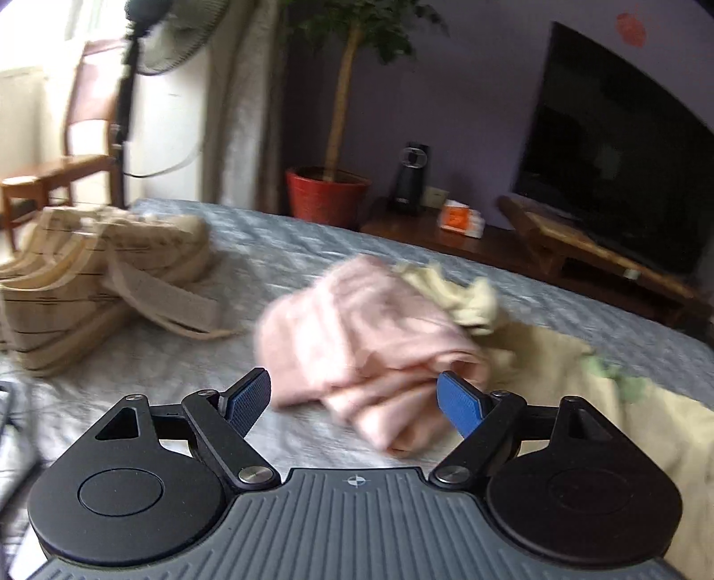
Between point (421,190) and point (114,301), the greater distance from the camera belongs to point (421,190).
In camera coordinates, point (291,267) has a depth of 372 millimeters.
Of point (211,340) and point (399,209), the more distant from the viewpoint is point (399,209).
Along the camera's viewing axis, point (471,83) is 981 millimeters out.
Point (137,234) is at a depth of 249 millimeters.
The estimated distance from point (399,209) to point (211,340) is 905 millimeters.
